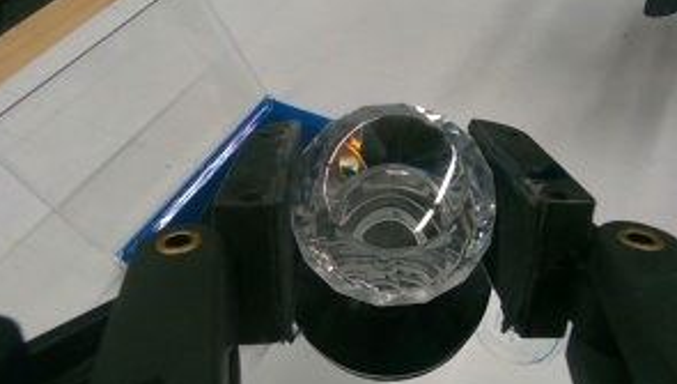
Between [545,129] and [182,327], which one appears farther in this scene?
[545,129]

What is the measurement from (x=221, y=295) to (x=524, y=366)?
0.620ft

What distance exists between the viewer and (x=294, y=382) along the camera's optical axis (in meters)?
0.224

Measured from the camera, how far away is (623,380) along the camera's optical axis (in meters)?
0.068

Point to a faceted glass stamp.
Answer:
(393, 205)

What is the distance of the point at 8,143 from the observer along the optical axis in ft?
0.732

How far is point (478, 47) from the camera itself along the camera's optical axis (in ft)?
1.183

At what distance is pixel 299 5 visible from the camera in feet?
1.382

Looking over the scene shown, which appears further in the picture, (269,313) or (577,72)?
(577,72)

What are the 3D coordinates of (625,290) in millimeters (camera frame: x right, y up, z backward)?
(39, -13, -66)

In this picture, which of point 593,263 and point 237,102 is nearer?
point 593,263

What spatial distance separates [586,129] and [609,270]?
26.0 cm

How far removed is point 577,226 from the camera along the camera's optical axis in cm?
7.9

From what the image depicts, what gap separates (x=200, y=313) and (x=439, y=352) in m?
0.058

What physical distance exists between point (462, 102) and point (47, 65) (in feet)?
1.066

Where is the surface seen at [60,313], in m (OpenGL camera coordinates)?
(-0.143, -0.063, -0.261)

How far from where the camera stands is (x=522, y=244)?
8.4 centimetres

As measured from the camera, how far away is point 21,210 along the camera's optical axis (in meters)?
0.308
